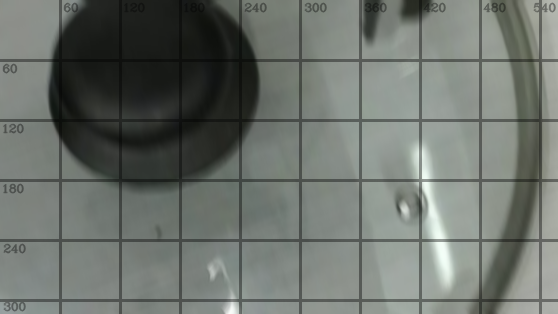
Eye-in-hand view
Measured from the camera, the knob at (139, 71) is 18.4 centimeters away.
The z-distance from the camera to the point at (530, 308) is 23.4 centimeters.
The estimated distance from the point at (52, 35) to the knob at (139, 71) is 7.4 centimeters.
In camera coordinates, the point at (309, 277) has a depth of 23.0 centimeters.
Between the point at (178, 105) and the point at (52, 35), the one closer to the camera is the point at (178, 105).
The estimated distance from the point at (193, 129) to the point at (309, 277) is 7.0 centimeters.
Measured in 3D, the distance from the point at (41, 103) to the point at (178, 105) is 7.6 centimeters.
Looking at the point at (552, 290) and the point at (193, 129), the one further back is the point at (552, 290).
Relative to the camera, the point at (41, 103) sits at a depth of 23.7 centimeters.
